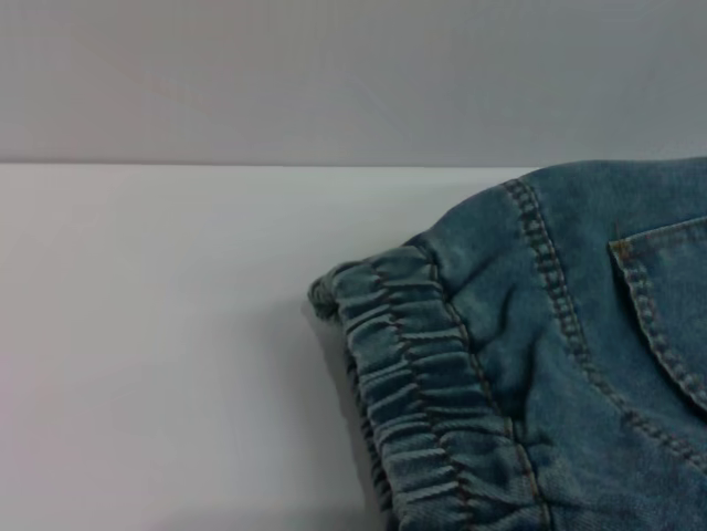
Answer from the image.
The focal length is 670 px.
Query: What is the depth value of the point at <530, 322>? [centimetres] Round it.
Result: The depth of the point at <530, 322> is 25 centimetres.
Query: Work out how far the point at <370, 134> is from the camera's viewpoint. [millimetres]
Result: In this image, the depth of the point at <370, 134> is roughly 339 millimetres.
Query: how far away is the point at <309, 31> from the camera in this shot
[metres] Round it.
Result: In camera coordinates, the point at <309, 31> has a depth of 0.29 metres.
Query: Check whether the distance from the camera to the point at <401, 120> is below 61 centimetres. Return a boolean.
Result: True
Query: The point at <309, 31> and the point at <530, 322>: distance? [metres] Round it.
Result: The point at <309, 31> and the point at <530, 322> are 0.15 metres apart.
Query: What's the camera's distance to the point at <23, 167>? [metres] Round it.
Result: The camera is separated from the point at <23, 167> by 0.30 metres.
